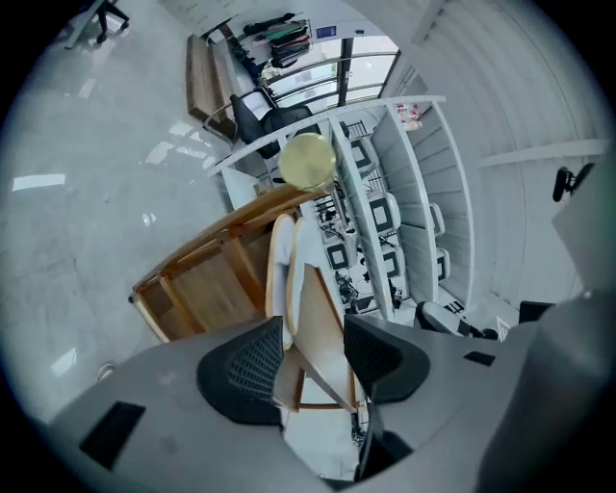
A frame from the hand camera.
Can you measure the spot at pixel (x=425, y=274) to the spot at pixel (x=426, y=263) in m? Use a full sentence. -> Taking depth into account, the spot at pixel (x=425, y=274) and the spot at pixel (x=426, y=263) are 0.137 metres apart.
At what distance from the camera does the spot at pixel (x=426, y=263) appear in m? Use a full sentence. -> The camera is separated from the spot at pixel (x=426, y=263) by 1.027 metres.
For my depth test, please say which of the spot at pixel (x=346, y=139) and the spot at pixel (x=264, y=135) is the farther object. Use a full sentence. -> Of the spot at pixel (x=346, y=139) and the spot at pixel (x=264, y=135), the more distant from the viewpoint is the spot at pixel (x=264, y=135).
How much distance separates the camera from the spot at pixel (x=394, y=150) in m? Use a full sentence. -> The camera is separated from the spot at pixel (x=394, y=150) by 0.962 metres.
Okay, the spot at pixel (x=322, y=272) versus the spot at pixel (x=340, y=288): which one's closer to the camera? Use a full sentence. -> Depth-wise, of the spot at pixel (x=322, y=272) and the spot at pixel (x=340, y=288), the nearer is the spot at pixel (x=322, y=272).
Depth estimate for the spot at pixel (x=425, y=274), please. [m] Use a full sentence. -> The z-distance from the camera to the spot at pixel (x=425, y=274) is 1.088 metres.
